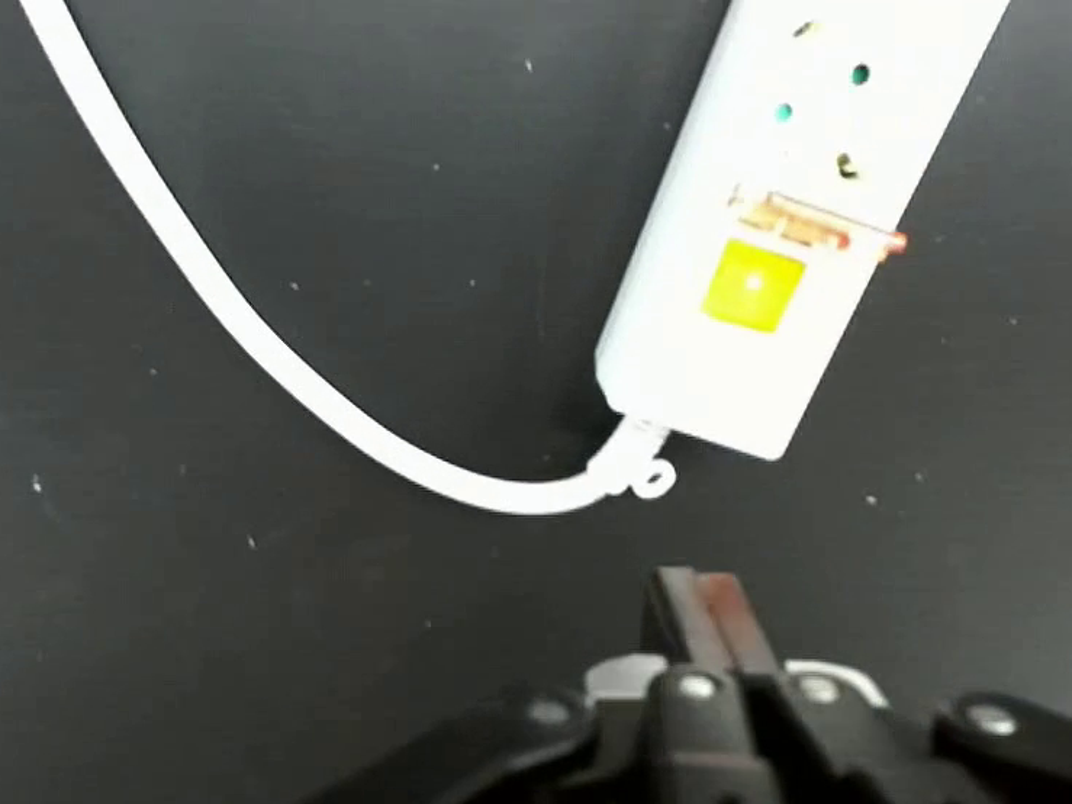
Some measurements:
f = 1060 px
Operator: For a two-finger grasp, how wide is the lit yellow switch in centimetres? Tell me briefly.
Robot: Measured across, the lit yellow switch comes to 2.0 centimetres.
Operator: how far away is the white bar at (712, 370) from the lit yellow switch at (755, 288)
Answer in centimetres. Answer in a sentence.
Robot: A straight line from the lit yellow switch to the white bar would be 2.3 centimetres long.
